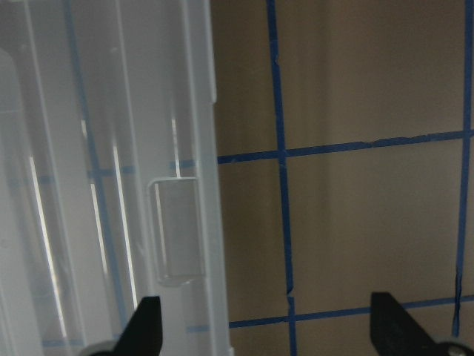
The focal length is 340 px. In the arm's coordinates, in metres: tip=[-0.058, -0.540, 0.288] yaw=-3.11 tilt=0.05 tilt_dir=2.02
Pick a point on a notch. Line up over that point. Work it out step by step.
Notch: pixel (178, 230)
Going straight down, the gripper lands at: (243, 187)
Gap right in the image ≈ -0.087 m
Gap up in the image ≈ -0.057 m
Image right, in the arm's axes = (cos(yaw), sin(yaw)) = (cos(-3.11), sin(-3.11)) = (-1.000, -0.032)
Image up, in the arm's axes = (-sin(yaw), cos(yaw)) = (0.032, -1.000)
Move = gap right · image right + gap up · image up = -0.087 · (-1.000, -0.032) + (-0.057) · (0.032, -1.000) = (0.085, 0.060) m
New position = tip + move = (-0.058, -0.540) + (0.085, 0.060) = (0.027, -0.480) m
Length of the move = √(0.085² + 0.060²) = 0.104 m
Lined up before moving (within 0.02 m)? 0.104 ≥ 0.02, so no
